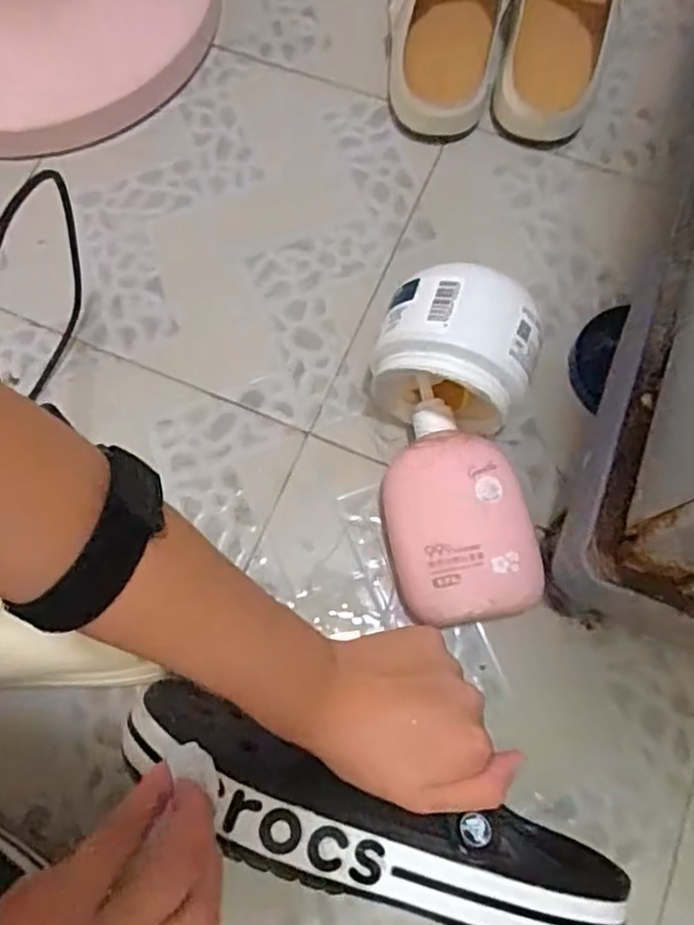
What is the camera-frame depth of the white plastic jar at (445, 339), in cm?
45.1
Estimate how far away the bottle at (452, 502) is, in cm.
44.9
